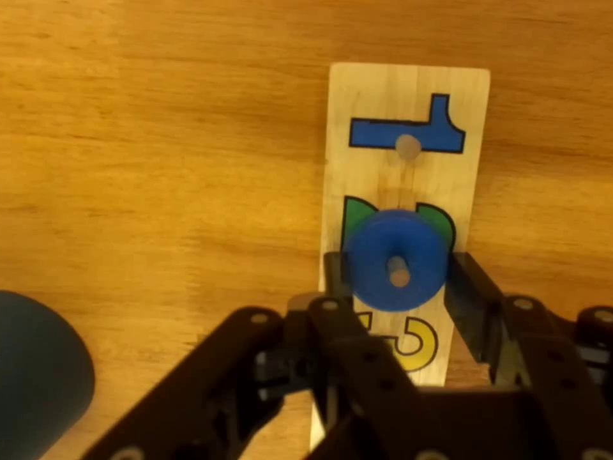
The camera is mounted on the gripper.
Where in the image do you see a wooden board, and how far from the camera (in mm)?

(370, 82), 167 millimeters

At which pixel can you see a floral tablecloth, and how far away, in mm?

This image doesn't seem to have a floral tablecloth in it.

